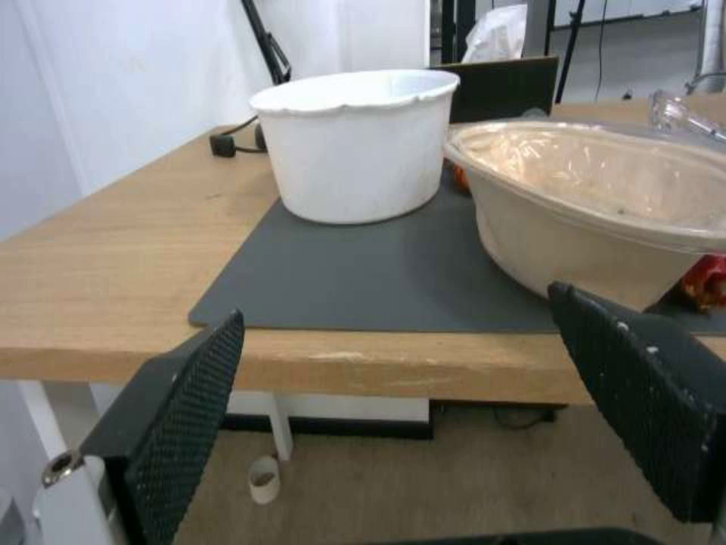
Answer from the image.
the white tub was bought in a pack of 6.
Determine the distance from the bowl at pixel column 560, row 235 to the surface at column 103, row 26. Report lengths in cm. 99.8
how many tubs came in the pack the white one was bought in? 6 tubs
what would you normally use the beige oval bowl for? it's normally used for holding or serving food.
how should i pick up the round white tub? grip it gently by the rim
what depth is the bowl at pixel column 560, row 235 at
Report lengths in cm. 19.5
What depth does the camera see the surface at column 103, row 26 at (cm)? 81.1
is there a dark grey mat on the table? yes, there is
Compare the depth of the surface at column 180, row 402 and the surface at column 152, row 256. Which is farther? surface at column 152, row 256
